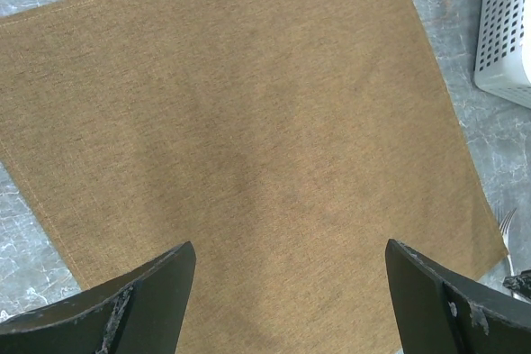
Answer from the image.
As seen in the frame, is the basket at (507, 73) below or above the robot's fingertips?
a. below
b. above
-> b
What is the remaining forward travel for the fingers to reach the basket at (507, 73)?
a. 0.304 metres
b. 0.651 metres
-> a
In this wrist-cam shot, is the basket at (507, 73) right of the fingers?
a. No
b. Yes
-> b
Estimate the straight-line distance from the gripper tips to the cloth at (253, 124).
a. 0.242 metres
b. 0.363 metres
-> a
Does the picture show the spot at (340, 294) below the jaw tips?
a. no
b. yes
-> b
